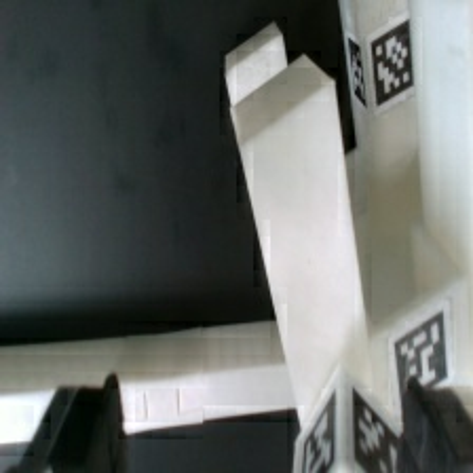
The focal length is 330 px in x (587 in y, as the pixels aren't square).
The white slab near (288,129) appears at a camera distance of 4.0 inches.
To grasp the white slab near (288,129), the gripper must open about 1.2 inches.
